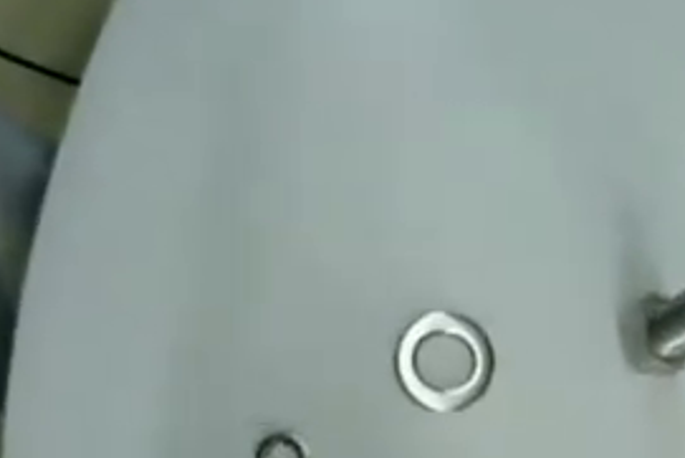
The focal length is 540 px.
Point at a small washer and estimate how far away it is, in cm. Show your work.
Pixel: (438, 325)
Opposite edges: (443, 312), (443, 411)
Size in pixels = 411 - 312 = 99 px
Real size ≈ 3.5 cm
Depth = focal length · real size / size in pixels = 540 · 3.5 / 99 = 19.1 cm
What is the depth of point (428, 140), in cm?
22.2
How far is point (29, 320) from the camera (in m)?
0.20
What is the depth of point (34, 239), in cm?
22.4
